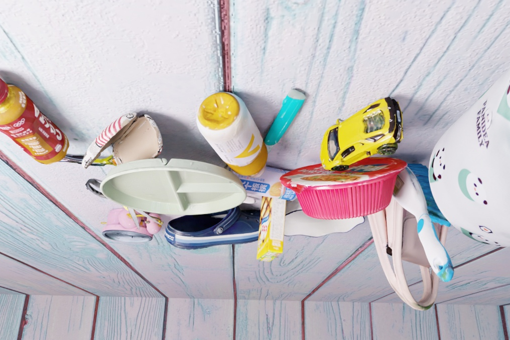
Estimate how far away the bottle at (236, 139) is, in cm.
65.5
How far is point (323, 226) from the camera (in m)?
0.988
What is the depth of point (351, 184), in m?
0.670
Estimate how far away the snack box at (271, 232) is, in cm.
90.6
